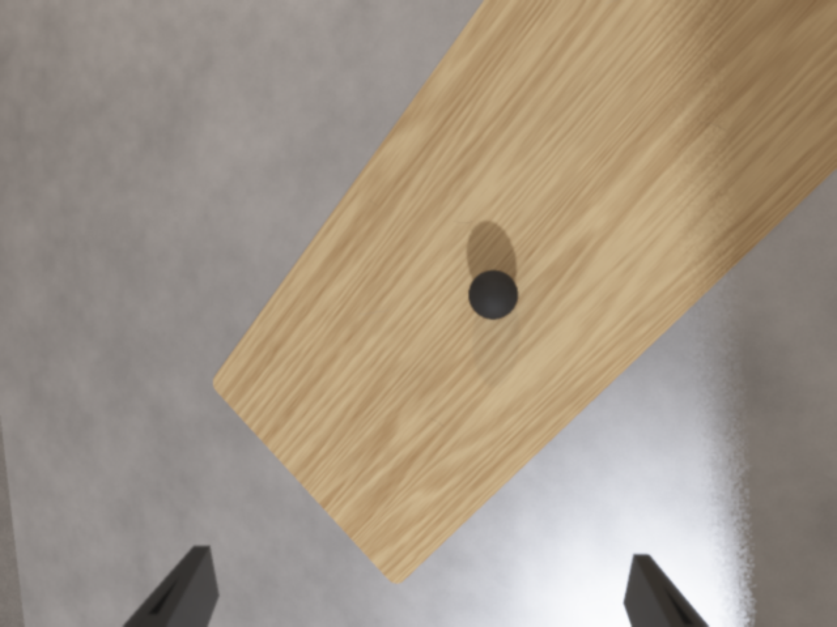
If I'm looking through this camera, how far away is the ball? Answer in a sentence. The range from the camera to the ball is 0.292 m.
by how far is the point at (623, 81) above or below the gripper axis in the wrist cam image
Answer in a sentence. Seen from the wrist camera, the point at (623, 81) sits off the gripper axis vertically, at 0.104 m up.
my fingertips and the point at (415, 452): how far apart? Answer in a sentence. Distance from the claw tips to the point at (415, 452) is estimated at 0.236 m.
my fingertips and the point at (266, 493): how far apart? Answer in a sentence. The straight-line distance between the gripper tips and the point at (266, 493) is 0.312 m.
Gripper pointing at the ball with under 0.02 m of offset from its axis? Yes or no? no
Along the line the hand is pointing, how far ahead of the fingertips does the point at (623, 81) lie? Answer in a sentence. The approach-axis offset between the TCP and the point at (623, 81) is 0.227 m.
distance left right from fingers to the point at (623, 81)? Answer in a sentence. The lateral move that lines the hand up with the point at (623, 81) is 0.106 m to the right.
